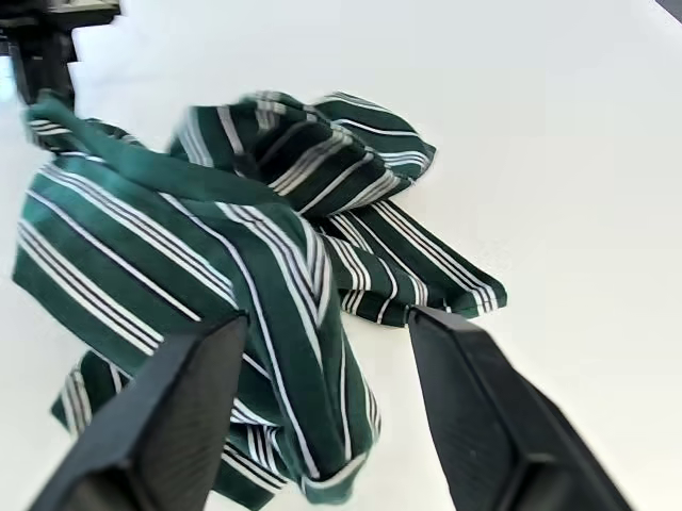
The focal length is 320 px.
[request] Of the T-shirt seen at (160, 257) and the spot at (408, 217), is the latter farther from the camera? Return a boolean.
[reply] True
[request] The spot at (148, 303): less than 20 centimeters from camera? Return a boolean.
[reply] True
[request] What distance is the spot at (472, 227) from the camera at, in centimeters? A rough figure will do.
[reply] Roughly 24 centimeters.
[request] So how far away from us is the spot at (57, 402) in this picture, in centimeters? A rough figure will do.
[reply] Roughly 17 centimeters.
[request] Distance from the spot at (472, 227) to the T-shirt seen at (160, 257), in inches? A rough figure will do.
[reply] Roughly 8 inches.
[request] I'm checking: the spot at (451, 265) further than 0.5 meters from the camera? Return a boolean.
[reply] False
